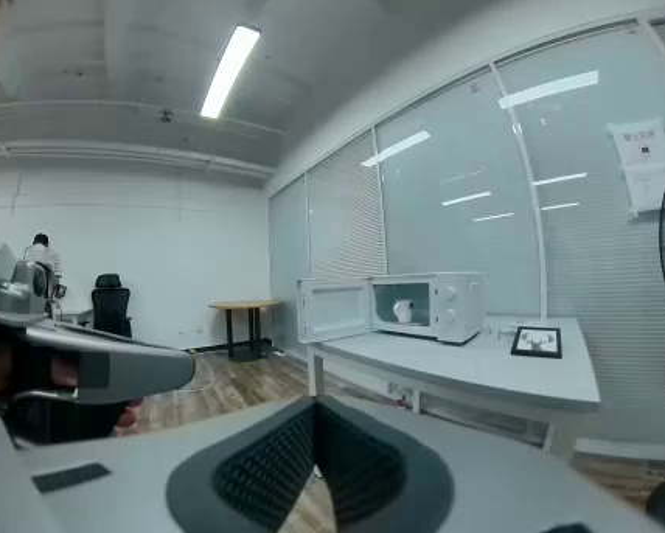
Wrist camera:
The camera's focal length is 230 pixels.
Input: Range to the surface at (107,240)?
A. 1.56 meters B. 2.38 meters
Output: B
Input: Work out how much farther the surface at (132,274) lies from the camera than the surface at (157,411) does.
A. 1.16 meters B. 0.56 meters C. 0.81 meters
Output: A
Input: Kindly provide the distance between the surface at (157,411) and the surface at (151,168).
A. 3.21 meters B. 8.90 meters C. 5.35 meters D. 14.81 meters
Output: A
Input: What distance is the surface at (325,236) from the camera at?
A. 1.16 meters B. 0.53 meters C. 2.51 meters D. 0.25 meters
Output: C
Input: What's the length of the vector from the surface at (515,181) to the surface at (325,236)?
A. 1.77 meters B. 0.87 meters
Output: A
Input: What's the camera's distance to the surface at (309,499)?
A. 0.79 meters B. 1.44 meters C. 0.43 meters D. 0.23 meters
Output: A
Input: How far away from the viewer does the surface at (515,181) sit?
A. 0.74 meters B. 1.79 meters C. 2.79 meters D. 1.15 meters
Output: D
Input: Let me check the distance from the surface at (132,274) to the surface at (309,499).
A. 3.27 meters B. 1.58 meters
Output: A
